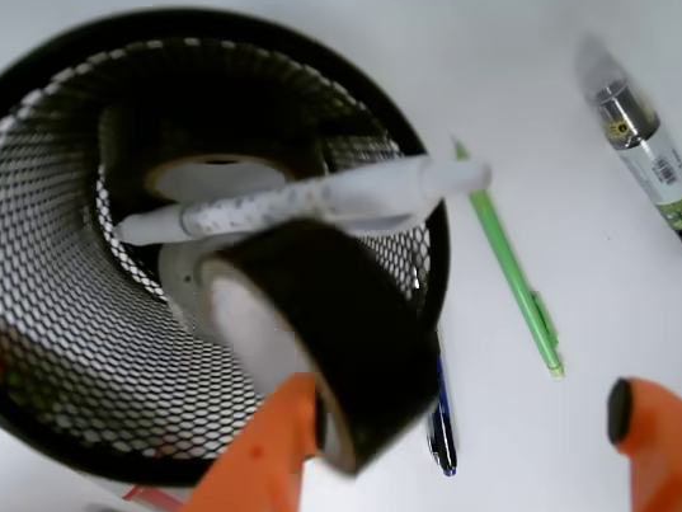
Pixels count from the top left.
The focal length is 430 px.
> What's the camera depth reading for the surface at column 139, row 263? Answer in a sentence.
The camera is separated from the surface at column 139, row 263 by 16.3 centimeters.
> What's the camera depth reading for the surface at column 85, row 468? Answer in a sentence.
The camera is separated from the surface at column 85, row 468 by 8.2 centimeters.
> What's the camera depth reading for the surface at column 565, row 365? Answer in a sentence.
The camera is separated from the surface at column 565, row 365 by 24.3 centimeters.
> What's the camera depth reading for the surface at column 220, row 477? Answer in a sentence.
The camera is separated from the surface at column 220, row 477 by 6.7 centimeters.
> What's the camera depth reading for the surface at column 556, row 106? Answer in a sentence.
The camera is separated from the surface at column 556, row 106 by 20.1 centimeters.
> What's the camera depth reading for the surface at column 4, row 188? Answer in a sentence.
The camera is separated from the surface at column 4, row 188 by 8.6 centimeters.
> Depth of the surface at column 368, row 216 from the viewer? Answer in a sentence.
The distance between the camera and the surface at column 368, row 216 comes out to 8.4 centimeters.
